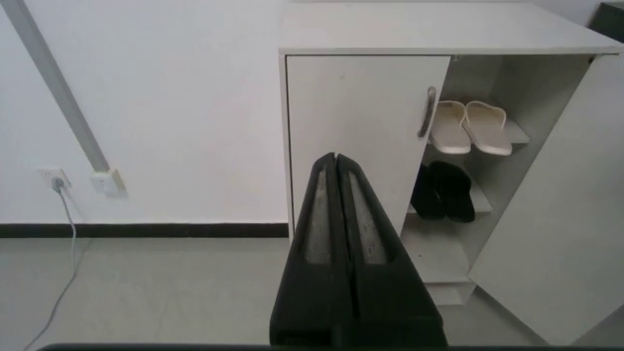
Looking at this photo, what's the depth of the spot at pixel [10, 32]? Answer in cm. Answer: Approximately 76.7cm
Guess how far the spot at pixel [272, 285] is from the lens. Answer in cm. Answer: Approximately 109.5cm
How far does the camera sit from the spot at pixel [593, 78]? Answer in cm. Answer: Approximately 54.8cm
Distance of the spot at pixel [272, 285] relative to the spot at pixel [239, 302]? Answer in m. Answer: Approximately 0.119m
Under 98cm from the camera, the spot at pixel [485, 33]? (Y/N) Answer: Y
